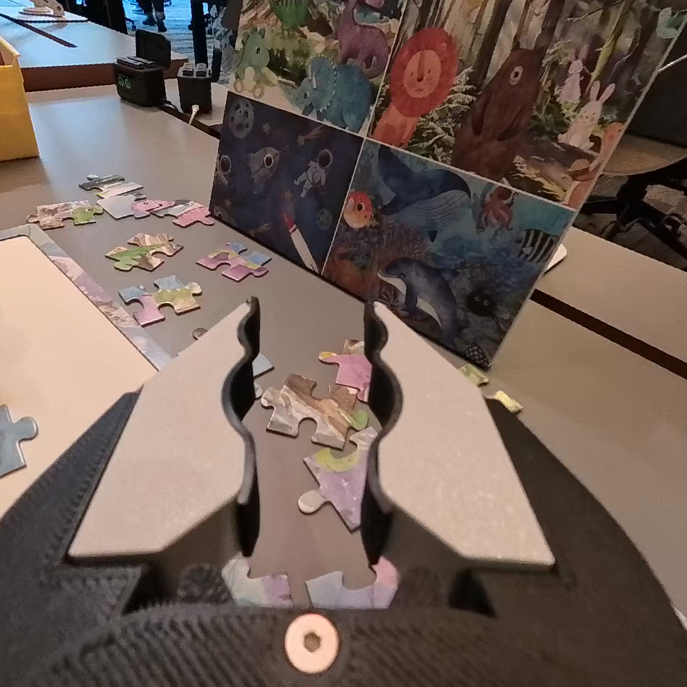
Checking: how far is the surface at (595, 281) from my camera right now?
A: 199mm
B: 45mm
C: 95mm
D: 418mm
D

Depth of the grey table located at (659, 495) from the viewer?
A: 125mm
B: 248mm
C: 63mm
B

What's the depth of the surface at (194, 475) in this frame?
A: 7mm
B: 73mm
C: 16mm
D: 34mm
B

Looking at this photo, is the surface at (158, 387) or the surface at (63, 566) farther from where the picture was taken?
A: the surface at (158, 387)
B: the surface at (63, 566)
A

In this picture, how far from the camera is the surface at (74, 270)?
A: 329mm
B: 171mm
A

The surface at (194, 271) — depth?
A: 183mm
B: 352mm
B

For this image, determine the depth of the surface at (270, 182).
A: 374mm
B: 536mm
C: 260mm
D: 769mm
A

